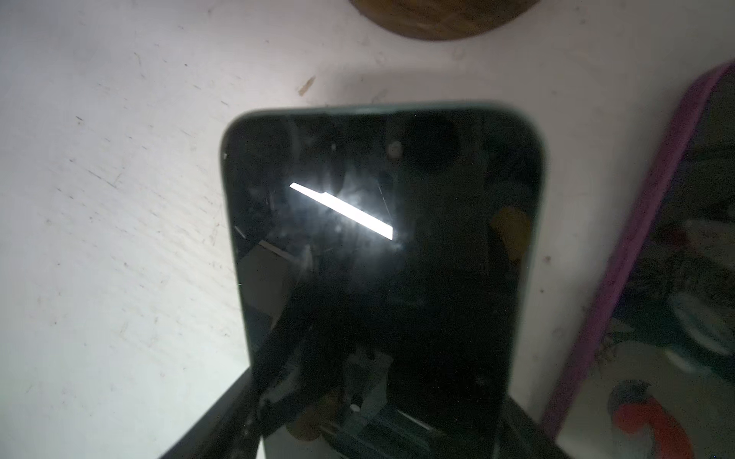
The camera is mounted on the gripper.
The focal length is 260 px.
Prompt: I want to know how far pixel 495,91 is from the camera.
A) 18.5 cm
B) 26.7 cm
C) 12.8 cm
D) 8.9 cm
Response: D

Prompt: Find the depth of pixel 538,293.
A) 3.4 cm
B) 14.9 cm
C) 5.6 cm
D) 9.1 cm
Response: D

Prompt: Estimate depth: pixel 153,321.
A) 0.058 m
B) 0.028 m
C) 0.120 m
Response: C

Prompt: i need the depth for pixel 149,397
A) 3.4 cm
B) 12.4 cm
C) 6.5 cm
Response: B

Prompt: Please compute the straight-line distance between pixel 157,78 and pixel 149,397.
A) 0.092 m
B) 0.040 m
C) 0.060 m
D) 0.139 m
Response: D

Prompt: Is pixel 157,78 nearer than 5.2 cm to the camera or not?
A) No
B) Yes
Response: A

